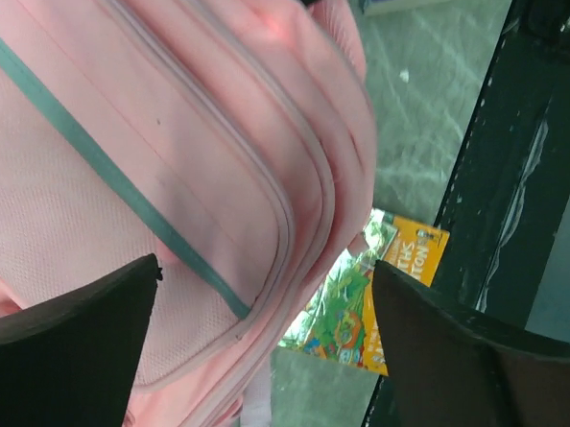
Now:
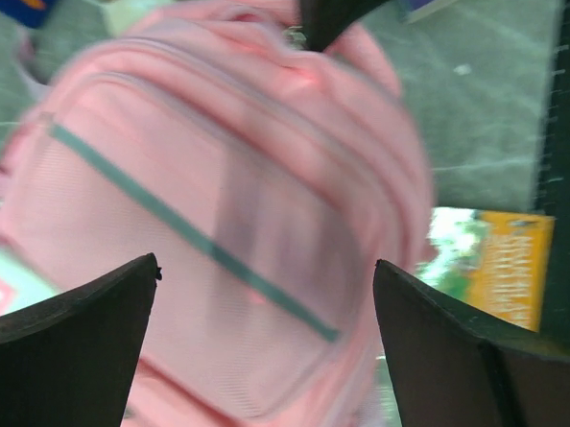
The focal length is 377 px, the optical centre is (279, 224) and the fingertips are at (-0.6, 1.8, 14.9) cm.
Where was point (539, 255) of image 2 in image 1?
[430, 267]
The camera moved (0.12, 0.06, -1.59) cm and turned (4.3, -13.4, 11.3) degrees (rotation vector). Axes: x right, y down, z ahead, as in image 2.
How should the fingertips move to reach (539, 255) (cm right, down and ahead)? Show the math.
Same point in image 1: (430, 267)
Lens distortion: small, but there's too little parallax to triangulate reliably
Estimated depth ≈ 29.0 cm
Right of the camera ≈ 20.3 cm
Down from the camera ≈ 2.5 cm
Offset = (right, down, depth) − fingertips = (20.3, 2.5, 29.0) − (-0.6, 1.8, 14.9) = (20.9, 0.7, 14.1) cm
Would closing now pinch that exact spot? no
